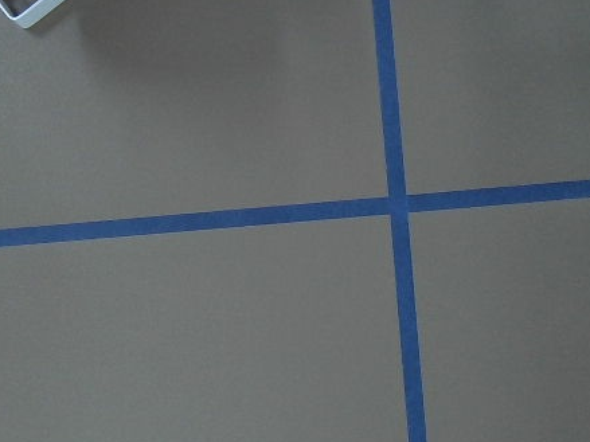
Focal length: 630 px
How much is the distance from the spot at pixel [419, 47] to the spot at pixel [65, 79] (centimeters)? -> It's about 20.1 cm.
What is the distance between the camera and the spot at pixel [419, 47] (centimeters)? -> Approximately 35.2 cm.
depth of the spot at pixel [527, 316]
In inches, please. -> The depth is 13.5 in.
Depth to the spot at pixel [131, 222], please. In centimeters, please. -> Approximately 35.2 cm.
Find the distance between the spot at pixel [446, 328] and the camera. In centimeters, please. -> That's 34.5 cm.
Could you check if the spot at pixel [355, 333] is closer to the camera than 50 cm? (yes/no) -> Yes.
